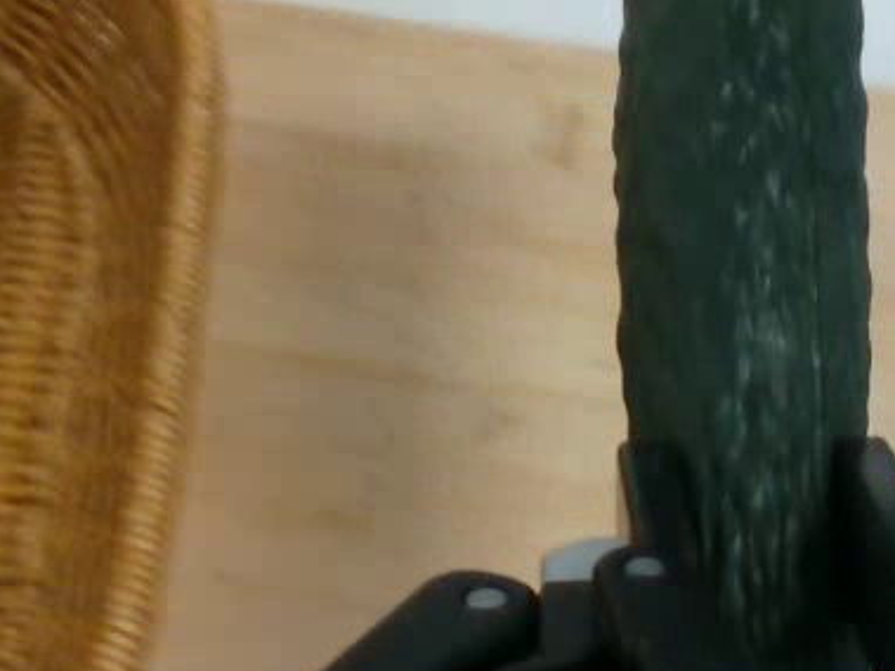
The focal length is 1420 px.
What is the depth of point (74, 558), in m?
0.359
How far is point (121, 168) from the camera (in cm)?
40.4
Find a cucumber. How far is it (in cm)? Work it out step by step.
Pixel: (740, 105)
Edges: (618, 267), (864, 264)
Span in the image = √((864 − 618)² + (267 − 264)²) = 246 px
Actual span ≈ 3.4 cm
Distance = focal length × actual span ÷ span in the image = 1420 × 3.4 ÷ 246 = 19.6 cm
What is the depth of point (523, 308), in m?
0.406
